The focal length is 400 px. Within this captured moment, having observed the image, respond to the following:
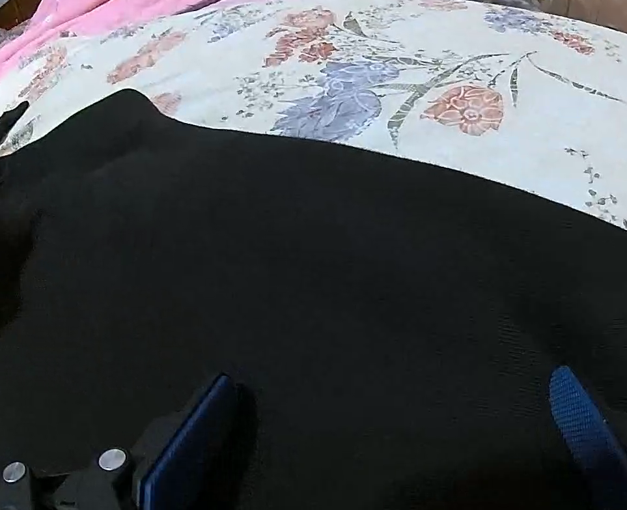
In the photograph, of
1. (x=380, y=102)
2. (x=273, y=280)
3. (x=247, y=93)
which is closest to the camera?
(x=273, y=280)

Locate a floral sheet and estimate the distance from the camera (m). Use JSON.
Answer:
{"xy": [459, 49], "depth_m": 0.250}

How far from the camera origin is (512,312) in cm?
10.5

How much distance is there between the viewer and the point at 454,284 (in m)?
0.114

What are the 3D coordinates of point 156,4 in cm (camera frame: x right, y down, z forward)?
(-44.6, -64.0, 84.8)

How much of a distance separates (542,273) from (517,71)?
0.184m

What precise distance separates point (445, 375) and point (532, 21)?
34.5cm

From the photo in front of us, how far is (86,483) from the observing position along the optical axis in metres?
0.061

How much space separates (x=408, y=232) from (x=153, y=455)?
98 millimetres

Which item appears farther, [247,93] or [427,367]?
[247,93]

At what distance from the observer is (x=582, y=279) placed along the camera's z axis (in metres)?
0.101

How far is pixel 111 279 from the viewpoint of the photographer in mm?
145

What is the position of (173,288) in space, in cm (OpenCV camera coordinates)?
(-5.0, 1.1, 13.6)

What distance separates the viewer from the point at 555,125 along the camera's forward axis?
18.3 centimetres

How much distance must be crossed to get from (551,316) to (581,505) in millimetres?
55

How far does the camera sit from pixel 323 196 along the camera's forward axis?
14.4 cm

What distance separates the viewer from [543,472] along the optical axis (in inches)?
3.01

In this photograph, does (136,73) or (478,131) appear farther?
(136,73)
